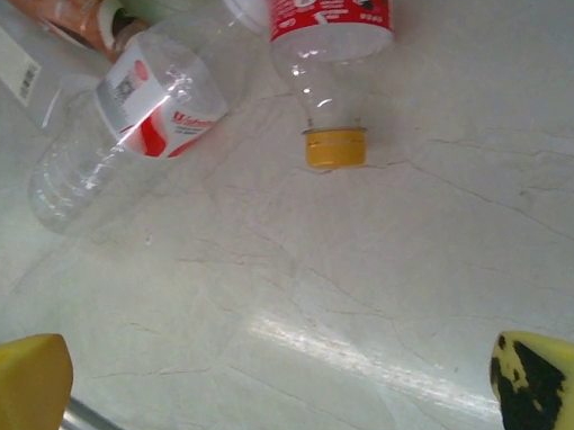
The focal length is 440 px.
To bring the fingertips to the red-label bottle located at column 329, row 12, the gripper must move 2.3 cm right, 5.6 cm up and 14.1 cm forward.
